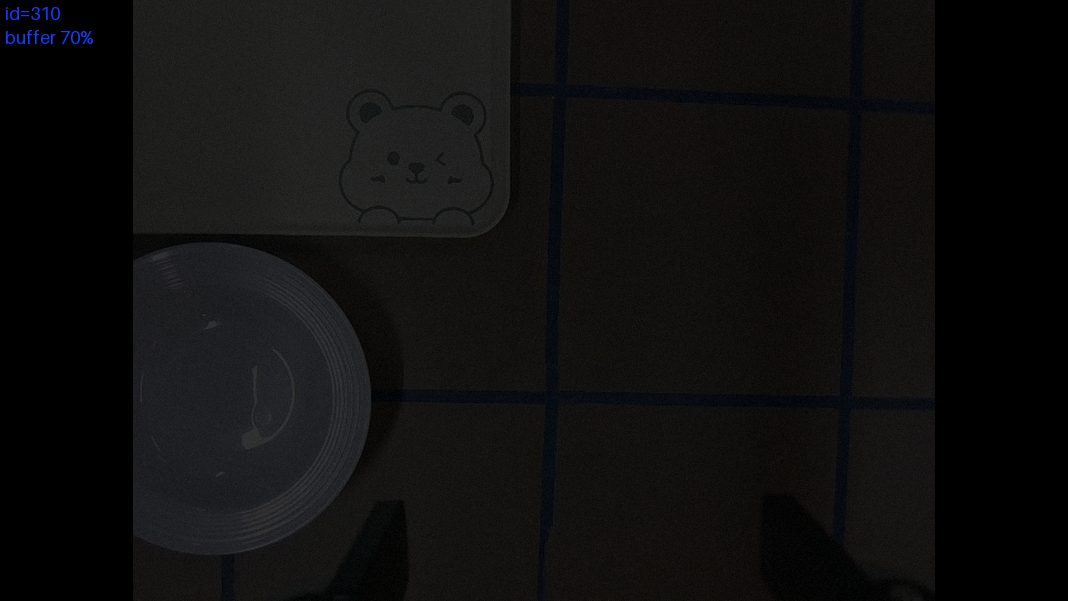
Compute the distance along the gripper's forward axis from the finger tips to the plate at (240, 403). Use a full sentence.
Along where the gripper points, the separation between its tips and the plate at (240, 403) is 27.6 centimetres.
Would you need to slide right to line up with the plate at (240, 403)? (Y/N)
N
